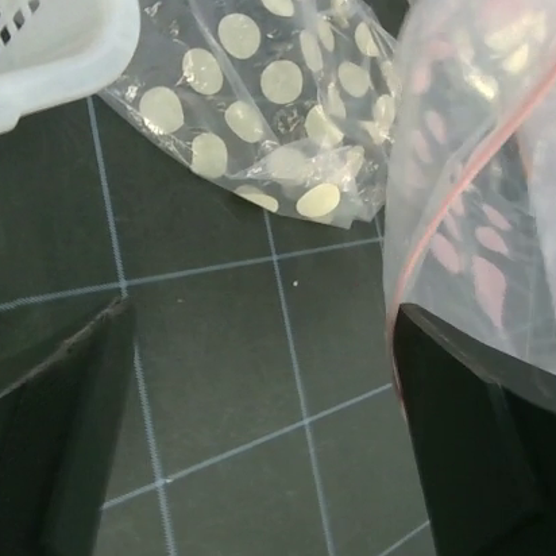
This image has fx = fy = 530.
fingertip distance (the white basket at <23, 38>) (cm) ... 17
